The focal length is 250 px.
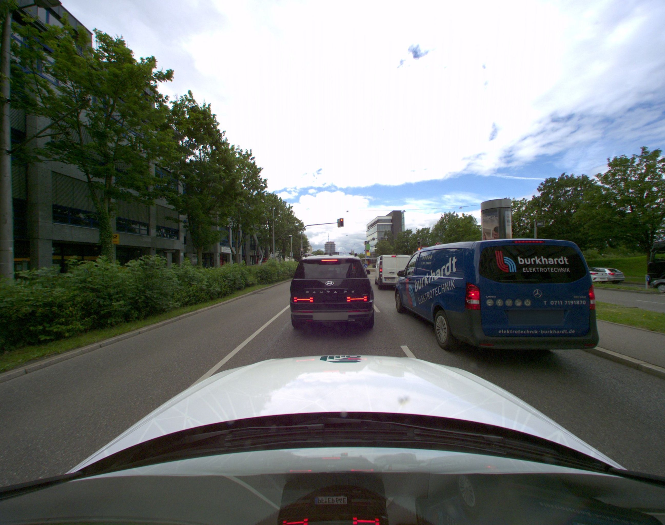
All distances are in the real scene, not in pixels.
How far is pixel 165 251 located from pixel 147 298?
2150 cm

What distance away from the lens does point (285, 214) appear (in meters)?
45.1

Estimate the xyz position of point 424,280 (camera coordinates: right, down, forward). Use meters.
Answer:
(1.82, 0.40, 5.16)

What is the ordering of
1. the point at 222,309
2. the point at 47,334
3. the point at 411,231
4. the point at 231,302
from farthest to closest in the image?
the point at 411,231, the point at 231,302, the point at 222,309, the point at 47,334

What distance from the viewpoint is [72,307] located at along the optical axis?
5.38 m

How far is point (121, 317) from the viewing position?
6578 mm

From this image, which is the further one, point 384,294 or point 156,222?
point 156,222

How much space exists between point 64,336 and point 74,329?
188 millimetres

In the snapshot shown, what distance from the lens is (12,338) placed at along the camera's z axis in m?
4.65

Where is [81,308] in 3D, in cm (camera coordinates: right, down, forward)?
(-552, 101, 536)

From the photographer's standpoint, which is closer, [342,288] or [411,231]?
[342,288]

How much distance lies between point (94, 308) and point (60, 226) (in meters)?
12.9

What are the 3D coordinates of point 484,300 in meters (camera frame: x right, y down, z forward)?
(2.01, 0.54, 3.40)

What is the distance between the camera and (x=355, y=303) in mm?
5003

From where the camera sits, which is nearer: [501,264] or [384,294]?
[501,264]

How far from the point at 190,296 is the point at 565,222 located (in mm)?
42052

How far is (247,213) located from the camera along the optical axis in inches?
1039

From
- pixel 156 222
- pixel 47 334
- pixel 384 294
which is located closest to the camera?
pixel 47 334

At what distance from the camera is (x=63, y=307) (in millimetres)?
5087

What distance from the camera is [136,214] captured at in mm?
19167

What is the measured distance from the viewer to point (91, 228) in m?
15.7

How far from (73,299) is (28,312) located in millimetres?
907

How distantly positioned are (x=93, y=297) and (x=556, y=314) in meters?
8.78
